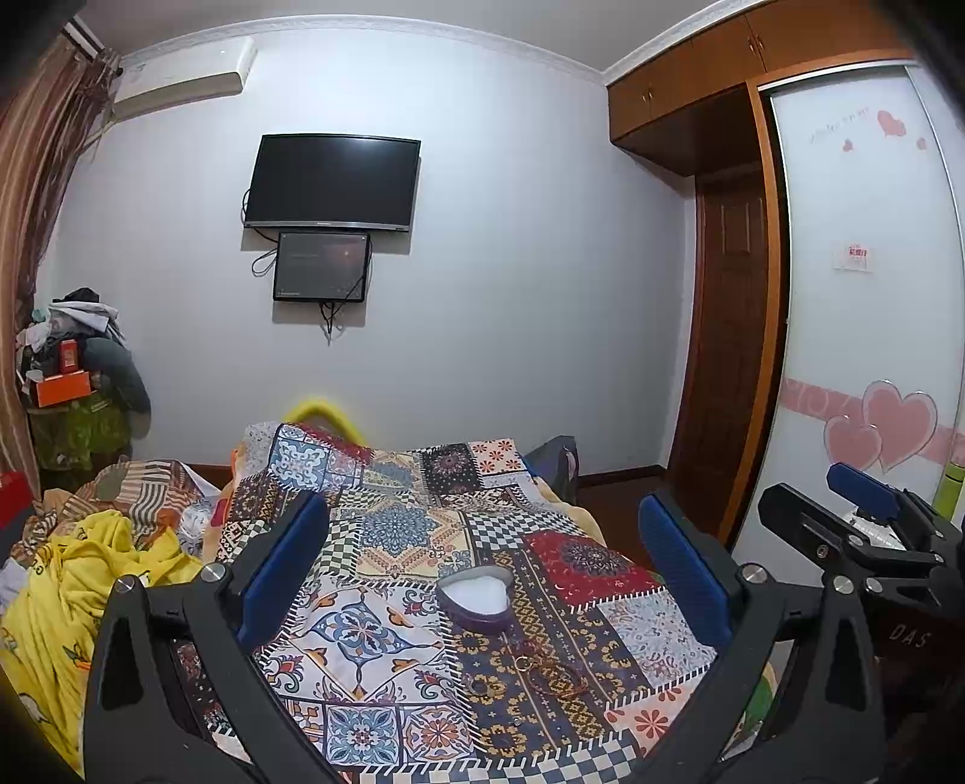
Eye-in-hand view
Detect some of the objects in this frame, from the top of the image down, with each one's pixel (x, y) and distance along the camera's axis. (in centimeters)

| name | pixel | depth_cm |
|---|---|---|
| black flat-screen television | [300, 180] | 120.1 |
| small black monitor | [319, 266] | 131.2 |
| purple heart-shaped box | [477, 599] | 38.7 |

